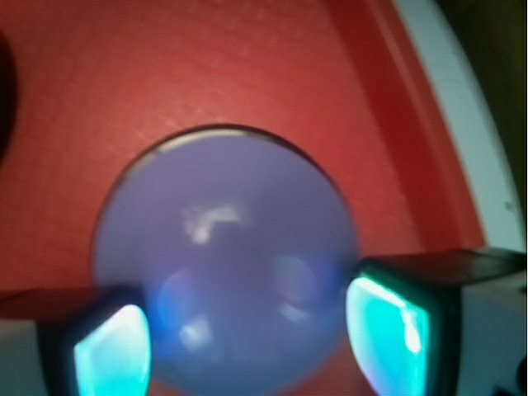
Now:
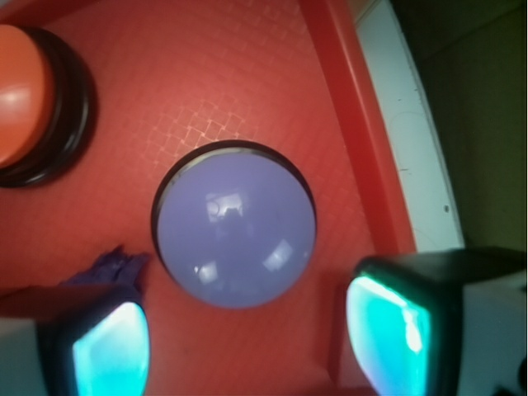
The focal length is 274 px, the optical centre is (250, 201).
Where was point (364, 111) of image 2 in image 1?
[404, 73]
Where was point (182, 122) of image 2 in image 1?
[145, 108]
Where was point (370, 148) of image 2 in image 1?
[417, 126]
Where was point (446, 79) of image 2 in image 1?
[490, 38]
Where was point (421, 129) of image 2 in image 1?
[467, 103]
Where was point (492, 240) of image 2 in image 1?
out of view
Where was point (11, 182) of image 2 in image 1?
out of view
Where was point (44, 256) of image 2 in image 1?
out of view
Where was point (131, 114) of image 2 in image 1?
[73, 102]
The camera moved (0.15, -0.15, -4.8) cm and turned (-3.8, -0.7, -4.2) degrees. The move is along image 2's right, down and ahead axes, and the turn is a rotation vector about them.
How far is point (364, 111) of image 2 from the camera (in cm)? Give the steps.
Match in image 1: (404, 73)
Lens distortion: too large to triangulate
Depth ≈ 13.8 cm
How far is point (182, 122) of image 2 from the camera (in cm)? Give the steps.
Match in image 1: (145, 108)
Lens distortion: small
With the camera's turn undone = (145, 108) rotated by (3.8, 0.7, 4.2) degrees = (154, 80)
Disparity in y = 80 - 122 = -42 px
Pixels from centre = 80 - 201 = -121 px
Depth = (focal length × move down - pixels from centre × move ahead) / disparity = (274 × (-0.15) - (-121) × (-4.8)) / (-42) = (-41.1 - 580.8) / (-42) = -621.9 / (-42) = 14.8 cm
